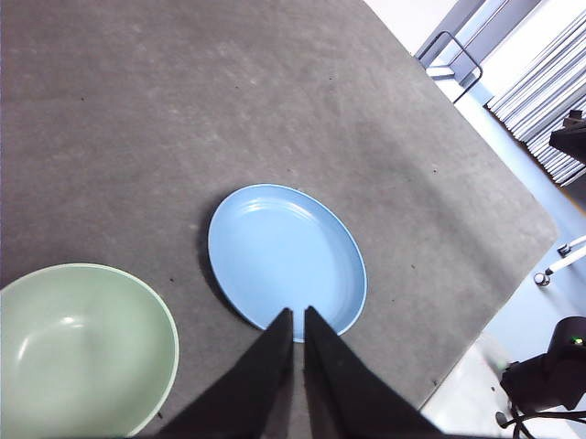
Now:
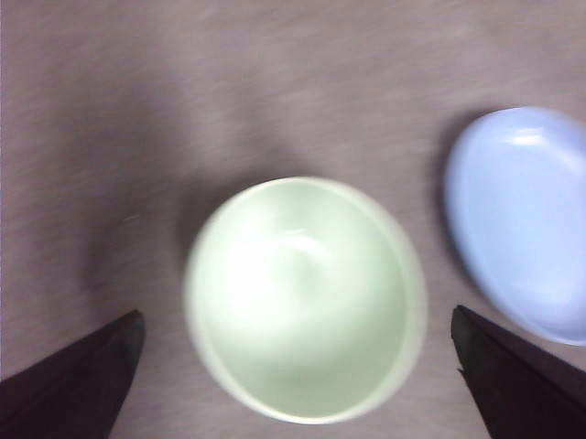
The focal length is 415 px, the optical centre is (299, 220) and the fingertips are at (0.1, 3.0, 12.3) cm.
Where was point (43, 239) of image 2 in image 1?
out of view
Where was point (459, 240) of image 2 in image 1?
[223, 292]
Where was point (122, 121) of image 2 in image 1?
out of view
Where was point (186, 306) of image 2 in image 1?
out of view
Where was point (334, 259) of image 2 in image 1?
[108, 328]
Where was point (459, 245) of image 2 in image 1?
[225, 295]
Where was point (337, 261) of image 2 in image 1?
[111, 329]
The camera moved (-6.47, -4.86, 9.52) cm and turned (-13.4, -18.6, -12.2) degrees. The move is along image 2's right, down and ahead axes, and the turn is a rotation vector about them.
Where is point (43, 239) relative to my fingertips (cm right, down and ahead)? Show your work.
Match in image 1: out of view, so can't triangulate
Depth ≈ 25.5 cm
Right of the camera = (x - centre x) * depth / focal length = (43 - 299) * 25.5 / 415 = -15.7 cm
Down from the camera = (y - centre y) * depth / focal length = (239 - 220) * 25.5 / 415 = 1.2 cm
Offset = (right, down, depth) - fingertips = (-15.7, 1.2, 25.5) - (0.1, 3.0, 12.3) = (-15.8, -1.8, 13.2) cm
Would closing now pinch that exact spot? no
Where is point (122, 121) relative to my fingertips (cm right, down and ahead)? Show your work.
Match in image 1: out of view, so can't triangulate
Depth ≈ 28.8 cm
Right of the camera = (x - centre x) * depth / focal length = (122 - 299) * 28.8 / 415 = -12.3 cm
Down from the camera = (y - centre y) * depth / focal length = (121 - 220) * 28.8 / 415 = -6.9 cm
Offset = (right, down, depth) - fingertips = (-12.3, -6.9, 28.8) - (0.1, 3.0, 12.3) = (-12.4, -9.9, 16.5) cm
Would closing now pinch that exact spot? no
